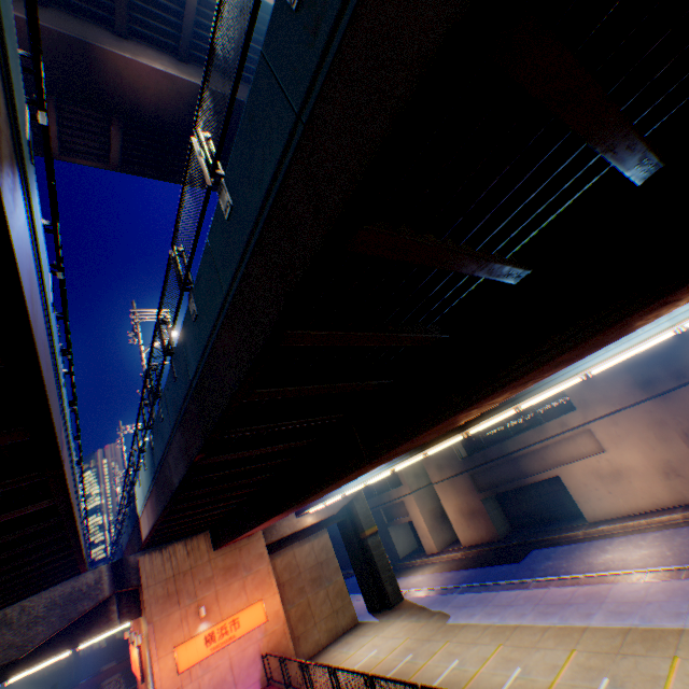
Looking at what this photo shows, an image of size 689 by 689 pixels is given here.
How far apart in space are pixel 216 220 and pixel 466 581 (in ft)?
89.3

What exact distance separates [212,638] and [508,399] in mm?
18626

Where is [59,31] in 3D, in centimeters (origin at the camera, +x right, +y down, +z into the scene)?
(-894, -982, 1082)

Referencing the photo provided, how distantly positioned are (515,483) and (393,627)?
1410 centimetres

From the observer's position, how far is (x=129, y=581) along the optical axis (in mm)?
17234

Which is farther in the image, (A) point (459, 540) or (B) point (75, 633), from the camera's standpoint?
(A) point (459, 540)

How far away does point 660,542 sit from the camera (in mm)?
17031

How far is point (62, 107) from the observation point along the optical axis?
45.1 feet

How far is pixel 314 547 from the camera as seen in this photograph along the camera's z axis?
2491cm

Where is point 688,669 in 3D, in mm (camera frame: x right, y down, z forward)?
(9048, 8539, 9062)

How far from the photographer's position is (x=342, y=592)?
79.4ft

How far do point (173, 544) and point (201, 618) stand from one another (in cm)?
387

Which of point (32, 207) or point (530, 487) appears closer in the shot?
point (32, 207)

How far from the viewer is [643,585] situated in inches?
531

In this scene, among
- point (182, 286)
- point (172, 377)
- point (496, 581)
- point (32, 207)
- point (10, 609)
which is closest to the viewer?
point (32, 207)

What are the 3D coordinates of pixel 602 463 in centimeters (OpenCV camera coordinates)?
(1700, 785, 2272)

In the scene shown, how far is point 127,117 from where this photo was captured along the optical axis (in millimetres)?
13406

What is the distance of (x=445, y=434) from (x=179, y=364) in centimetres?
962

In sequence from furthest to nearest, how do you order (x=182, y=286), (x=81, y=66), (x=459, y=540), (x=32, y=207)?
(x=459, y=540), (x=81, y=66), (x=182, y=286), (x=32, y=207)

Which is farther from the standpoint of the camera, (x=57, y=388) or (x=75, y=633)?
(x=75, y=633)

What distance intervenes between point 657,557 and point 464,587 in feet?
35.0

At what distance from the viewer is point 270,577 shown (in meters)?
20.0

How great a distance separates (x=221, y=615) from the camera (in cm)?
1797
